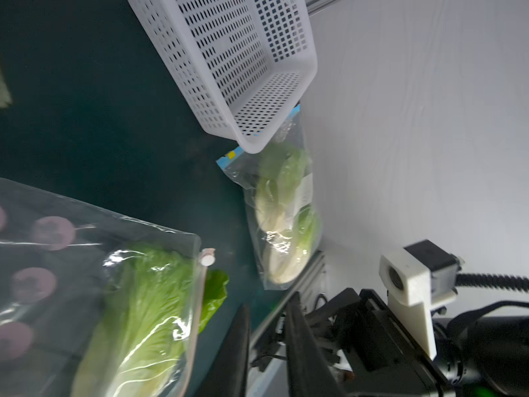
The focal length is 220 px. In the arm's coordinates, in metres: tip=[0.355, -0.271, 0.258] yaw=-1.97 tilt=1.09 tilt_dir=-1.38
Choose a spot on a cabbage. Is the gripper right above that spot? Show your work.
Cabbage: pixel (130, 360)
Going straight down, the gripper lands at: (65, 252)
Offset right in the image ≈ 0.027 m
Offset up in the image ≈ -0.088 m
Image right, in the arm's axes = (cos(yaw), sin(yaw)) = (cos(-1.97), sin(-1.97)) = (-0.389, -0.921)
Image up, in the arm's axes = (-sin(yaw), cos(yaw)) = (0.921, -0.389)
Move = offset right × image right + offset up × image up = 0.027 × (-0.389, -0.921) + (-0.088) × (0.921, -0.389) = (-0.092, 0.009) m
Goal = tip + move = (0.355, -0.271) + (-0.092, 0.009) = (0.263, -0.262) m
Distance to move = √((-0.092)² + 0.009²) = 0.092 m
Lined up (within 0.02 m)? 0.092 ≥ 0.02, so no
